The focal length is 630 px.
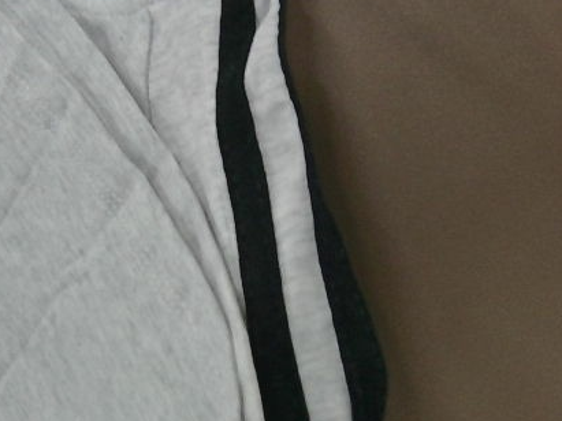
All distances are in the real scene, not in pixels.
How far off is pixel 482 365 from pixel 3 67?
19.6 cm

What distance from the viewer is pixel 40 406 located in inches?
8.91

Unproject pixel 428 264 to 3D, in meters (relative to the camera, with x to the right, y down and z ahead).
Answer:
(0.046, 0.017, 0.203)

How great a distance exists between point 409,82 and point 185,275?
0.316 ft

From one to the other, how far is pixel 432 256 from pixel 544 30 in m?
0.075

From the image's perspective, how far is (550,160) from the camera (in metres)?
0.196

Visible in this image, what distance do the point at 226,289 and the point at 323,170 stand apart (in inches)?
1.99

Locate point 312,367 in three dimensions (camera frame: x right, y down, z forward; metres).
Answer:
(0.010, 0.049, 0.197)

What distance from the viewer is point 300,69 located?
20.9 centimetres

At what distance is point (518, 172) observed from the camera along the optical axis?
19.8cm

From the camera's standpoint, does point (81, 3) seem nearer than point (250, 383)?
No

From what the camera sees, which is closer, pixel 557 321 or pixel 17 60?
pixel 557 321

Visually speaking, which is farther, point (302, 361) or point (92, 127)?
point (92, 127)

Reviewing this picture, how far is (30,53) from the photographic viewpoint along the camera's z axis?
226 mm

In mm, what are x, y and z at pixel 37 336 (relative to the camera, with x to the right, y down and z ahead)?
(-90, 47, 227)

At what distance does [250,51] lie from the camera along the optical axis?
0.685 feet

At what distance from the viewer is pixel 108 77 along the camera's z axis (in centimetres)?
22.1

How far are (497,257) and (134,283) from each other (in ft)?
0.391

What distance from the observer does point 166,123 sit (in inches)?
8.57

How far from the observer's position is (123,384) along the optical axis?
0.720ft

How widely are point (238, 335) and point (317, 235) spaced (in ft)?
0.137
